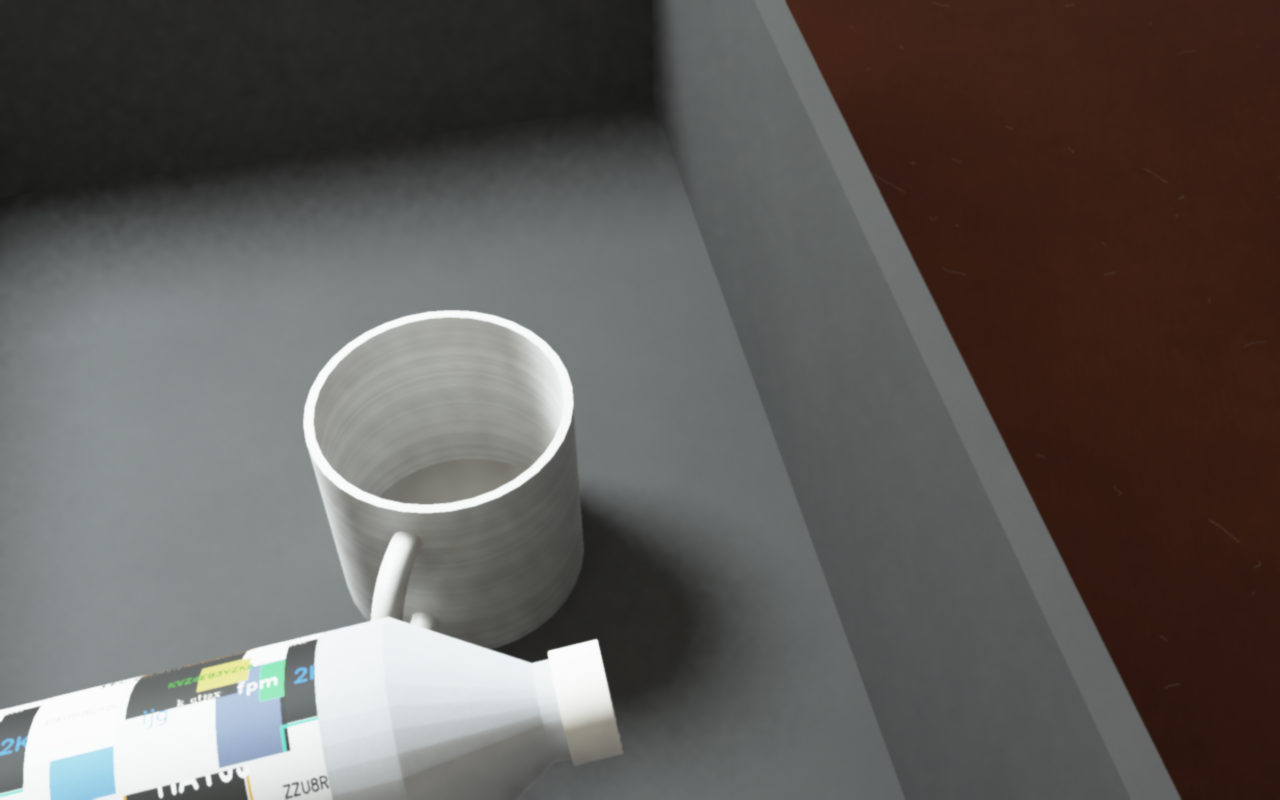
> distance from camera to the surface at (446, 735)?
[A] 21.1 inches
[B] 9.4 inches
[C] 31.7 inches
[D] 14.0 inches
D
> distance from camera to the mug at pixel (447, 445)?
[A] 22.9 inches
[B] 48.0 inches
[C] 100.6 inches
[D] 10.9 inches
A
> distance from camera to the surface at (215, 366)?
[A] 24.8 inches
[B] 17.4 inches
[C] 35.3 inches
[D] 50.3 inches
A
